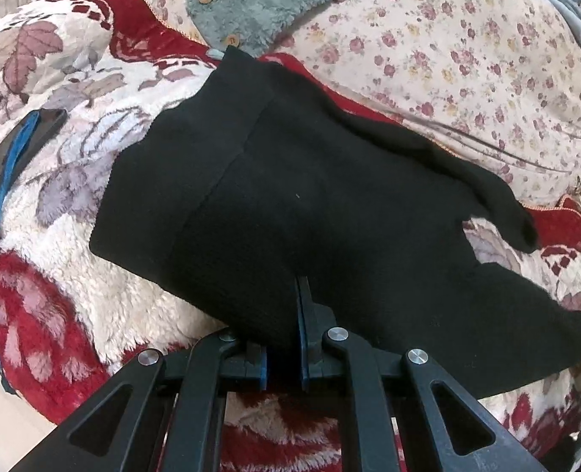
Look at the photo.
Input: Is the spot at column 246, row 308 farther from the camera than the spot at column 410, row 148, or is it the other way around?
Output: the spot at column 410, row 148
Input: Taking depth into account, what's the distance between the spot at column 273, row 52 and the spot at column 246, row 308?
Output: around 41.4 cm
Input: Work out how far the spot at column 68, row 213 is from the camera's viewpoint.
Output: around 11.3 cm
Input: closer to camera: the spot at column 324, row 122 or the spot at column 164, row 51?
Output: the spot at column 324, row 122
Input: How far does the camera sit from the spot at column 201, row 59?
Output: around 29.4 cm
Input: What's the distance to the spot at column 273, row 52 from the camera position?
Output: around 34.7 cm
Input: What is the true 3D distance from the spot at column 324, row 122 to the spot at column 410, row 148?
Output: around 9.3 cm
